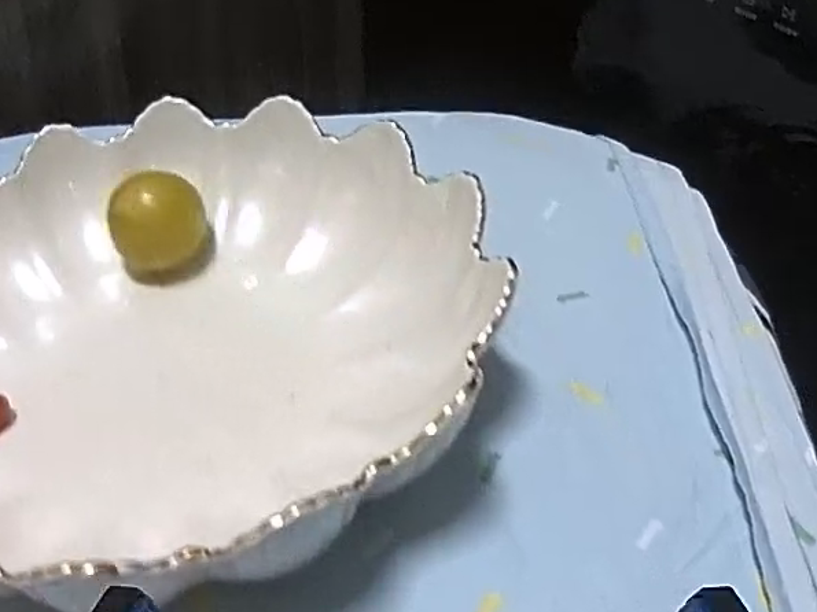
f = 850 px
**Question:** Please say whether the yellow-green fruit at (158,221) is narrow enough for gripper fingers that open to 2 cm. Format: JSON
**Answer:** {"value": false}

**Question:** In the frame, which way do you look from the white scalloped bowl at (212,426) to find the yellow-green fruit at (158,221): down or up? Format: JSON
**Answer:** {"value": "up"}

